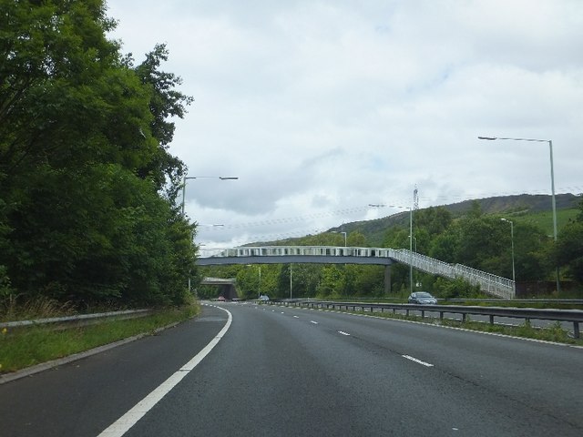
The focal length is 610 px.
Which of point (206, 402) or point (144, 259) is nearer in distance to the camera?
point (206, 402)

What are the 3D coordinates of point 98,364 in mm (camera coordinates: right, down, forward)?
(-3779, 2868, 11992)

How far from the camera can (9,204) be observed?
1272cm

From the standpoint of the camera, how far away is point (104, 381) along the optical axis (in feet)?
32.2

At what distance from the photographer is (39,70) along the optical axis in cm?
1195

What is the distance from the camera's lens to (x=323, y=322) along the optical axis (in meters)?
29.0

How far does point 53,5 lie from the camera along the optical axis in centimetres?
1216

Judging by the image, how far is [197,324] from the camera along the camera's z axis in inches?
1144

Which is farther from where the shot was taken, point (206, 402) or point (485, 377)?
point (485, 377)

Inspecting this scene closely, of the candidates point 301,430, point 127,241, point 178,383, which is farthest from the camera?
point 127,241

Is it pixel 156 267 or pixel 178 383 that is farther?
pixel 156 267

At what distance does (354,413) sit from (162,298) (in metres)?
23.6

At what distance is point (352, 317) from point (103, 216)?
74.1 feet

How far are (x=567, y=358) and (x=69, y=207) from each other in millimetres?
11595

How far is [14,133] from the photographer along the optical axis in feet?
44.3

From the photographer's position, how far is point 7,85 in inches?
489

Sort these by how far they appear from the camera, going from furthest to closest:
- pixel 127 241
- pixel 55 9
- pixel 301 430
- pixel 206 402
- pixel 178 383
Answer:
pixel 127 241, pixel 55 9, pixel 178 383, pixel 206 402, pixel 301 430

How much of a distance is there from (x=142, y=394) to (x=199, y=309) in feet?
139

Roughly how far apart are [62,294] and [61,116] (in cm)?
827

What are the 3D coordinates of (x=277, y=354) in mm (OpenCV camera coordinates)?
(-324, 3124, 14023)

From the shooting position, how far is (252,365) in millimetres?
11930

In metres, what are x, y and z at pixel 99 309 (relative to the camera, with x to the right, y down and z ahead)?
(-6.25, 2.96, 19.94)

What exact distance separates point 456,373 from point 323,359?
3.24m
